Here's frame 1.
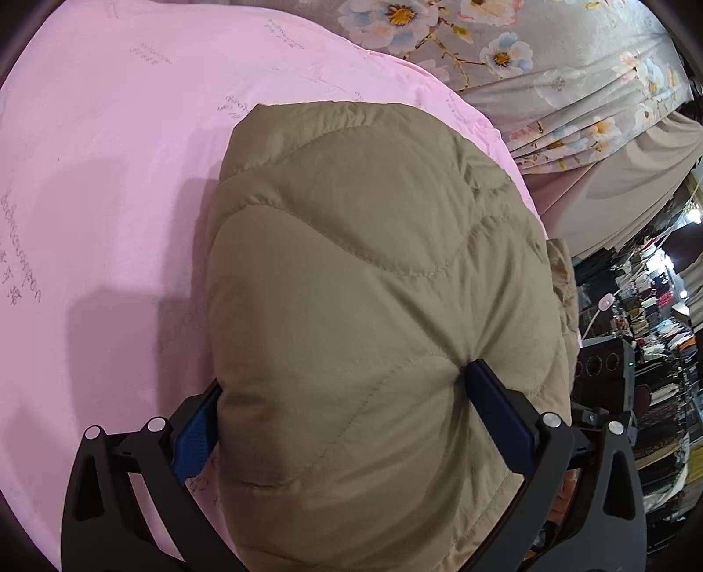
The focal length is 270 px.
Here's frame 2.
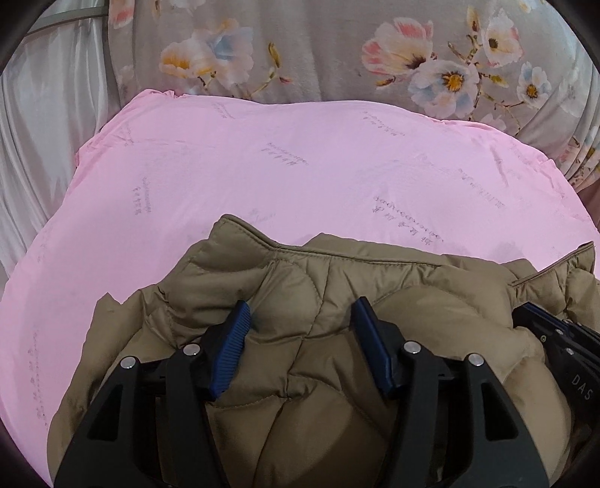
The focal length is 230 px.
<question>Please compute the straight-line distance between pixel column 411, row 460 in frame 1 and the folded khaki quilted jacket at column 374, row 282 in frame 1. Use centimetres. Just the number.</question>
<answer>6.6</answer>
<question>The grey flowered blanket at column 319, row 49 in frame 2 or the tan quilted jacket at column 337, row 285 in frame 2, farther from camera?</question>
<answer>grey flowered blanket</answer>
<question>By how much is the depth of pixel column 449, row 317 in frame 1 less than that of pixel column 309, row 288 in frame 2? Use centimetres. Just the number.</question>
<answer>3.2</answer>
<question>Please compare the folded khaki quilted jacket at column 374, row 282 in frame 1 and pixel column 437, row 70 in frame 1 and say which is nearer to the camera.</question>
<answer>folded khaki quilted jacket at column 374, row 282 in frame 1</answer>
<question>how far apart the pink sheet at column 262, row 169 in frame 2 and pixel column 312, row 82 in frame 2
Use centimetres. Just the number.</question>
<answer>35.4</answer>
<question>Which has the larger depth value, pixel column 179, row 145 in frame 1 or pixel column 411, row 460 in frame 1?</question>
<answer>pixel column 179, row 145 in frame 1</answer>
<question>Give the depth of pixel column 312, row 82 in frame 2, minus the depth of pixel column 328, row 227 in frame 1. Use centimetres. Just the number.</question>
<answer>38.6</answer>
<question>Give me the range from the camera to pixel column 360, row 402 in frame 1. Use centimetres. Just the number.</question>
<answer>7.9</answer>
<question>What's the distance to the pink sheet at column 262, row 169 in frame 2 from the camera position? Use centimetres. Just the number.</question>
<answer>31.5</answer>
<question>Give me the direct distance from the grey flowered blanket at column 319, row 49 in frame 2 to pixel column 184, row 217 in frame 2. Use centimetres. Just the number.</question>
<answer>48.8</answer>
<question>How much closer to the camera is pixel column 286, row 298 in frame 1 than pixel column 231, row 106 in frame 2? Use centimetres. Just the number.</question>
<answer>37.2</answer>
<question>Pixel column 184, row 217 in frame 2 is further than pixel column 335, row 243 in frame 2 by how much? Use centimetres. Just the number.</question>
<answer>7.5</answer>
